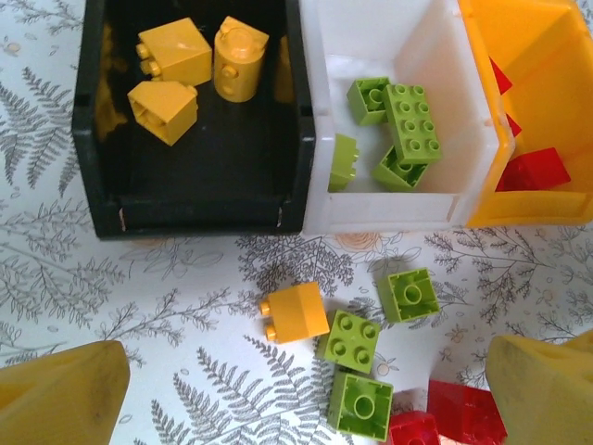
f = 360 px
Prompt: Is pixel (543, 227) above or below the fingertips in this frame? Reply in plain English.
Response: In the frame, pixel (543, 227) is above the fingertips.

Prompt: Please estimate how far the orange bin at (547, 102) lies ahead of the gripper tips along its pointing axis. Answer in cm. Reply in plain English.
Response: I'd say 26.0 cm.

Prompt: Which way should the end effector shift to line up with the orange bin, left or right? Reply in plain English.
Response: Hmm, right.

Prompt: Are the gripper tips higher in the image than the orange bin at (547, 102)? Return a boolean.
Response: False.

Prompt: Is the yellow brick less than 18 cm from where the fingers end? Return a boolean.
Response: true

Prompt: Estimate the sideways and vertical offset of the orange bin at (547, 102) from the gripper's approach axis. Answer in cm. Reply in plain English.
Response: You'd move 21.5 cm to the right and 3.0 cm up.

